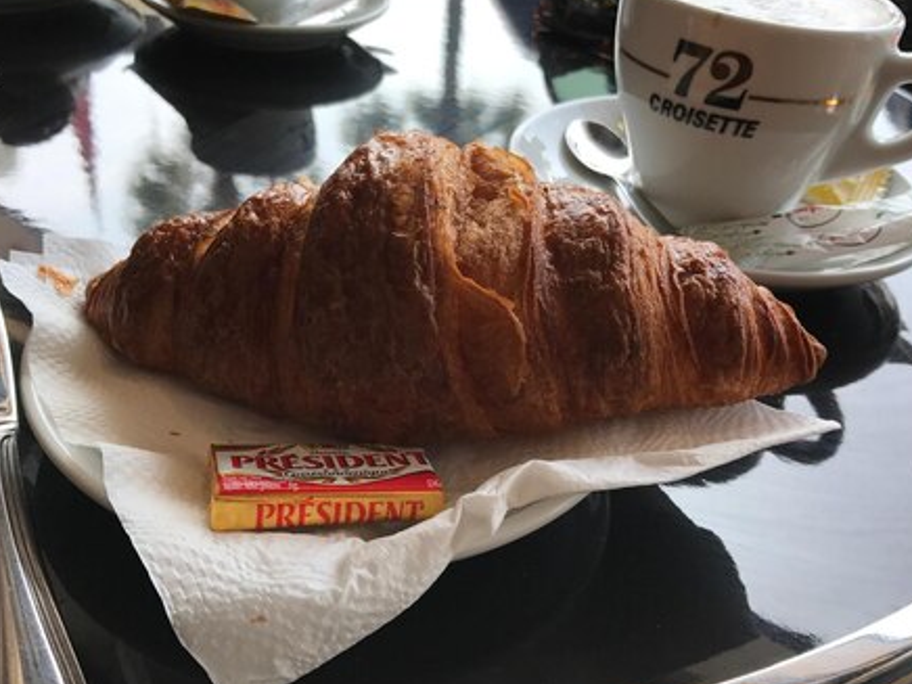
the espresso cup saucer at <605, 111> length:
13.7 cm.
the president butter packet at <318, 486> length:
4.9 cm.
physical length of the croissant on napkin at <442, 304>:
16.5 cm.
